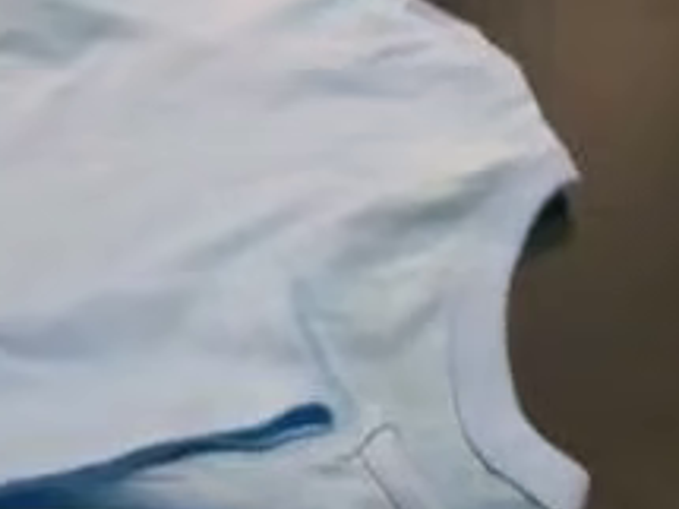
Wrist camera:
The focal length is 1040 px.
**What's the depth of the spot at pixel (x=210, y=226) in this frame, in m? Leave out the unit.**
0.338

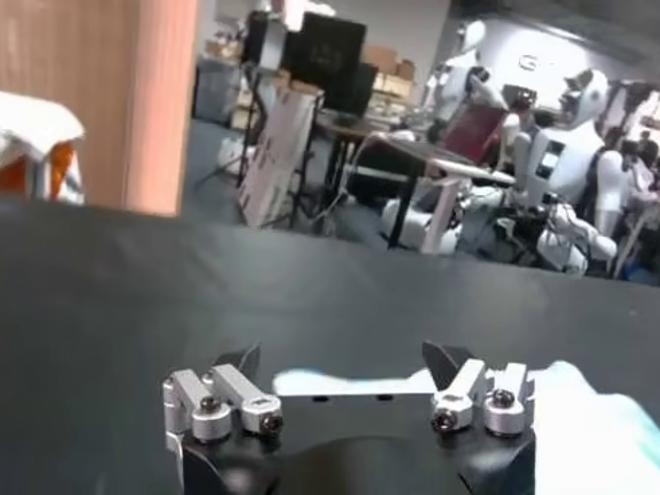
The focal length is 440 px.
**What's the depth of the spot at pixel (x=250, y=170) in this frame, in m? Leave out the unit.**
3.065

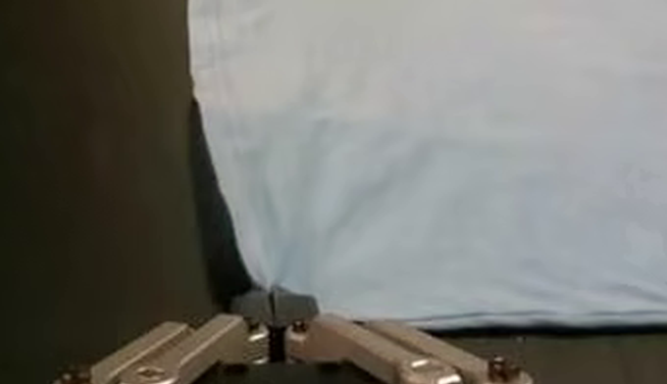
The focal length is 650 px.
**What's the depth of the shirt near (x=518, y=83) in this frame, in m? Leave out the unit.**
0.395

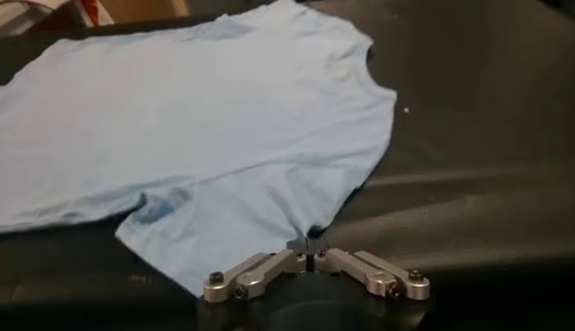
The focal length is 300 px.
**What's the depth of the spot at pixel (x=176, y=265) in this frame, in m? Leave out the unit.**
0.259

